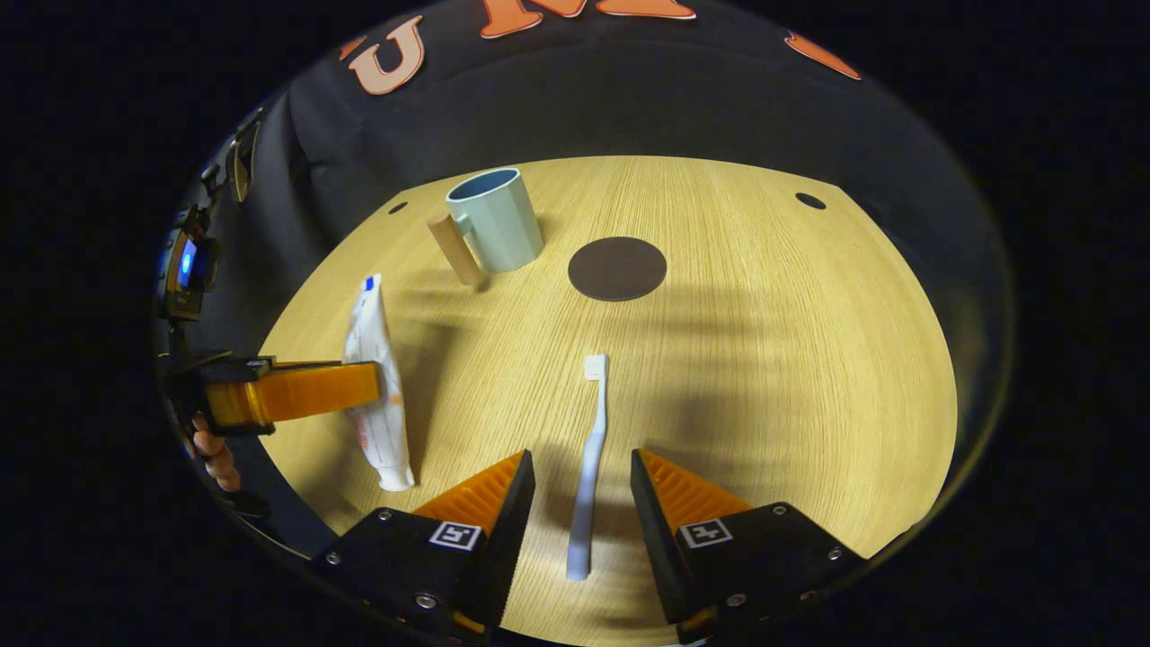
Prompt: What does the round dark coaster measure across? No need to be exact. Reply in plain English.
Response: Best guess: 88 millimetres.

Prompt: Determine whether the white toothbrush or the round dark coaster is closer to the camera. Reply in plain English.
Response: It's the white toothbrush.

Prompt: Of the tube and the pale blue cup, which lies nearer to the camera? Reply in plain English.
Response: The tube is closest.

